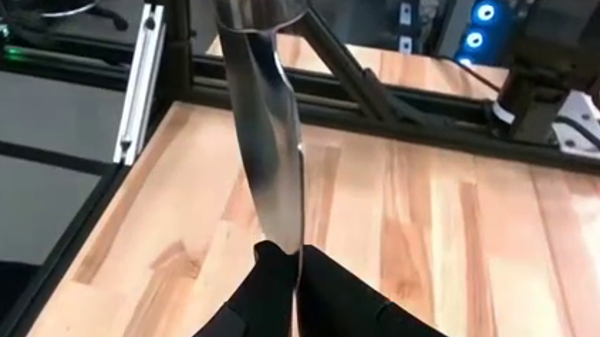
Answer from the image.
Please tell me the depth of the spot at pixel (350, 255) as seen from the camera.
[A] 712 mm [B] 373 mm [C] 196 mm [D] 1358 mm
B
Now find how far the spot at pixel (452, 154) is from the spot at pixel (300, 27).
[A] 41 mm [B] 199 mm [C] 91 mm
B
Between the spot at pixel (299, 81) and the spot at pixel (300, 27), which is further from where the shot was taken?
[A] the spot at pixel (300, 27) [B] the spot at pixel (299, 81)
B
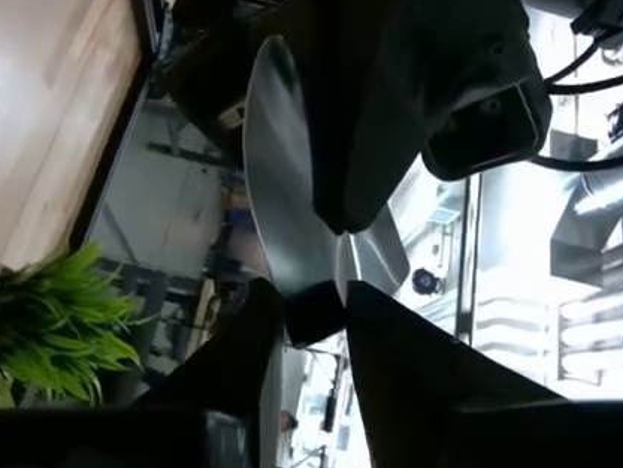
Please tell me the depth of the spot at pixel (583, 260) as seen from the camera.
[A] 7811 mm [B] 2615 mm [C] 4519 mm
B
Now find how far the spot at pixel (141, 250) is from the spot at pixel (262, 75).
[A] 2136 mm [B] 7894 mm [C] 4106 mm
C
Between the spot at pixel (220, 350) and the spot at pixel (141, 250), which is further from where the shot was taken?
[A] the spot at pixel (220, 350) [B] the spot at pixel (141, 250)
B
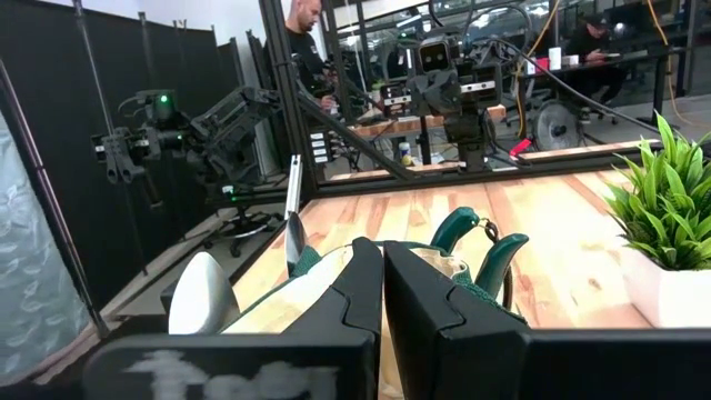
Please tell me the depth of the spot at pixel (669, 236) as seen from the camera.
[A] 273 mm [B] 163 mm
A
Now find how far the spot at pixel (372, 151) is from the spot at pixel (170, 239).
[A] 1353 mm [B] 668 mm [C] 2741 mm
C
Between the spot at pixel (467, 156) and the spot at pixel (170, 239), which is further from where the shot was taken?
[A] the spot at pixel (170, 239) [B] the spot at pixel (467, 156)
A
